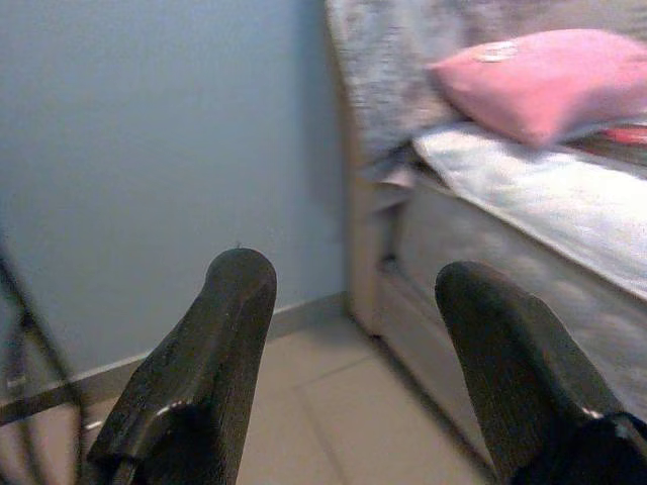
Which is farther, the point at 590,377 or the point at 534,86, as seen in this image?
the point at 534,86

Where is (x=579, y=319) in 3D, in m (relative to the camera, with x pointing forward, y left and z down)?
(0.529, -0.325, 0.099)

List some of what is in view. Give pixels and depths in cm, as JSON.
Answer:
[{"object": "pillow", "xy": [546, 85], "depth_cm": 63.5}]

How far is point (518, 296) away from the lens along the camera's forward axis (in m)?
0.080

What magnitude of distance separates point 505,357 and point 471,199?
633 millimetres

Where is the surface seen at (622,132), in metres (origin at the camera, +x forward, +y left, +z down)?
(0.673, -0.483, -0.182)

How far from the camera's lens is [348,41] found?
68.8 cm

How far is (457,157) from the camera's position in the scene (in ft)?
2.307

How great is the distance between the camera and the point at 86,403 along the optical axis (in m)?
0.919

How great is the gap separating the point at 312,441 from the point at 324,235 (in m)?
0.462

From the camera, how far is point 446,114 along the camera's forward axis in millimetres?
759

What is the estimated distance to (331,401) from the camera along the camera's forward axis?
93.1 centimetres

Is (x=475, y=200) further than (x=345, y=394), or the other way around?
(x=345, y=394)

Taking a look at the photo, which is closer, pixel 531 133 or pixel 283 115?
pixel 531 133

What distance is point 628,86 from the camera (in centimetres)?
68.0

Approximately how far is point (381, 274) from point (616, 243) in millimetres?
516

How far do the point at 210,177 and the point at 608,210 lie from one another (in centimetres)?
67.9

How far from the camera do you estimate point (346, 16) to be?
68.2 centimetres
